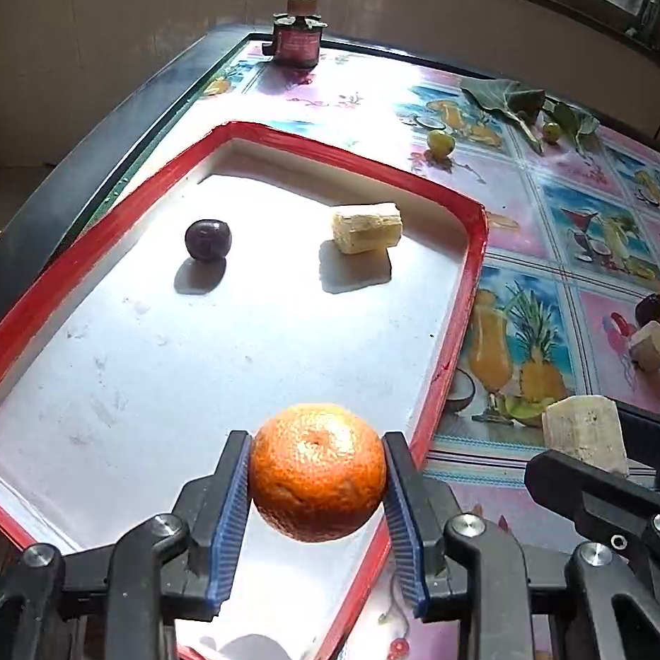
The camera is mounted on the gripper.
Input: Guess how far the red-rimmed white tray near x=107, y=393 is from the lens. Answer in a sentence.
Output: The scene depth at the red-rimmed white tray near x=107, y=393 is 7.5 in.
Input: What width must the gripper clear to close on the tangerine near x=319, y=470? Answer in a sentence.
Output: To grasp the tangerine near x=319, y=470, the gripper must open about 1.3 in.
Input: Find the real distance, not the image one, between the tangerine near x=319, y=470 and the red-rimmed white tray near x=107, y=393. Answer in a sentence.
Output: The tangerine near x=319, y=470 and the red-rimmed white tray near x=107, y=393 are 5.5 in apart.
